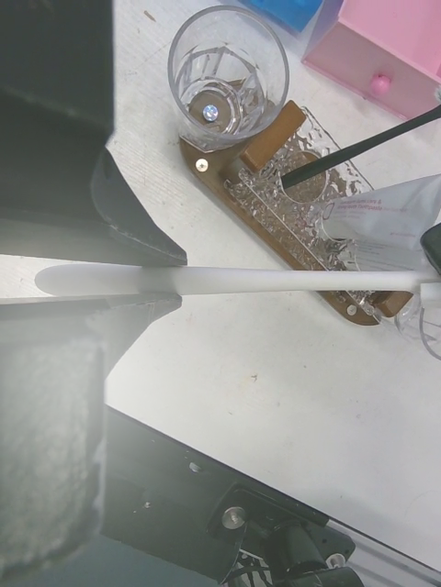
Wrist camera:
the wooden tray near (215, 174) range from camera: 33.5 centimeters.
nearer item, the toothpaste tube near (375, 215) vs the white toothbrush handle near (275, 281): The white toothbrush handle.
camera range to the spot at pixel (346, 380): 43.3 centimeters.
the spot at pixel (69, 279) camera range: 14.1 centimeters.
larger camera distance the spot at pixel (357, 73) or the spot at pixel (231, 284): The spot at pixel (357, 73).
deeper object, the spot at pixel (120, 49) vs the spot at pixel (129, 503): The spot at pixel (129, 503).
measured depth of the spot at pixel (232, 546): 43.9 centimeters.
